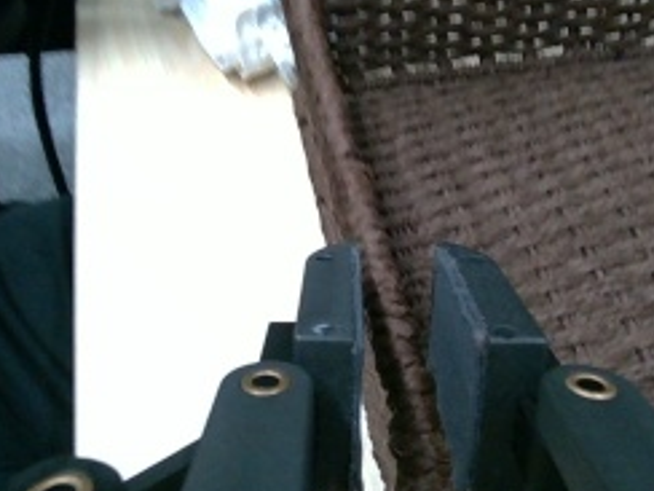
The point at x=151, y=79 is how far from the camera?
I'd estimate 13.8 inches.
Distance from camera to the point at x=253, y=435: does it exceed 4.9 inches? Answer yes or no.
No.
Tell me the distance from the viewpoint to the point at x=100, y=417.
8.8 inches or so.
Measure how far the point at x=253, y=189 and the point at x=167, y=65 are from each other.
approx 4.8 inches
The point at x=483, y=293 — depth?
3.4 inches from the camera.
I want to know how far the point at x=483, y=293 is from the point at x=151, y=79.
Roughly 12.3 inches.
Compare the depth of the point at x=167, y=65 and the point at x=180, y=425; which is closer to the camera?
It looks like the point at x=180, y=425 is nearer.
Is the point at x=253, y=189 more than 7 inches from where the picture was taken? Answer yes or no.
Yes.
